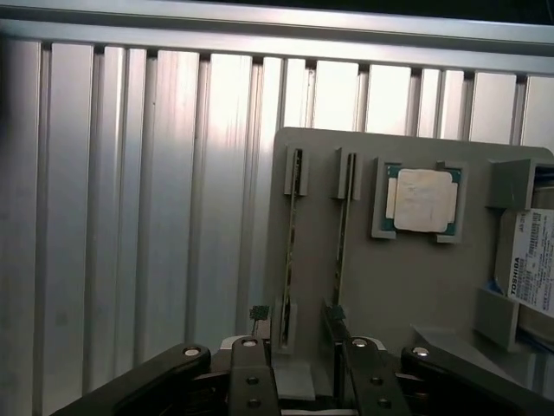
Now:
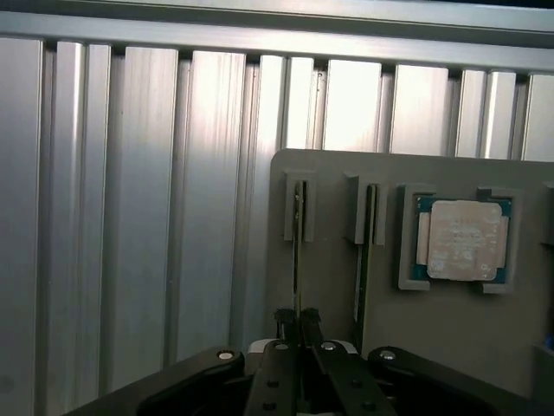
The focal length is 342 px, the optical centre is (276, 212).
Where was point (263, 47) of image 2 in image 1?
[266, 50]
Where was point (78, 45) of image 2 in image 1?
[120, 49]
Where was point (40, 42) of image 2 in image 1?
[91, 47]
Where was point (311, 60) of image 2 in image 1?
[303, 61]
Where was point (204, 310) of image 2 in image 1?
[220, 259]
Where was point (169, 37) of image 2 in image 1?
[192, 43]
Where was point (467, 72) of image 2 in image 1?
[426, 70]
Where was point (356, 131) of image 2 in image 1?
[339, 117]
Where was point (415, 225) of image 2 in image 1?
[385, 188]
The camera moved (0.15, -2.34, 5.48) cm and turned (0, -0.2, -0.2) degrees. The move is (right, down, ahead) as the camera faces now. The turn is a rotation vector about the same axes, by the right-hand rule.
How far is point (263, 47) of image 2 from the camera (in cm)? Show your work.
In image 1: (266, 50)
Lens distortion: small
Without the rotation = (266, 50) rotated by (0, 0.2, 0.2) degrees = (268, 50)
Shift in x = 268 - 263 = 5 px, too small to triangulate
Estimated depth ≈ 19.9 cm
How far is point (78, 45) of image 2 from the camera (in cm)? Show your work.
In image 1: (120, 49)
Lens distortion: small
Without the rotation = (120, 49) rotated by (0, 0.2, 0.2) degrees = (122, 49)
Shift in x = 122 - 78 = 44 px
Pixels from centre = 122 - 276 = -154 px
Depth = (focal length * move right - pixels from centre * move ahead) / shift = (342 * 0.15 - (-154) * 5.48) / 44 = (51.3 - (-843.92)) / 44 = 895.22 / 44 = 20.3 cm
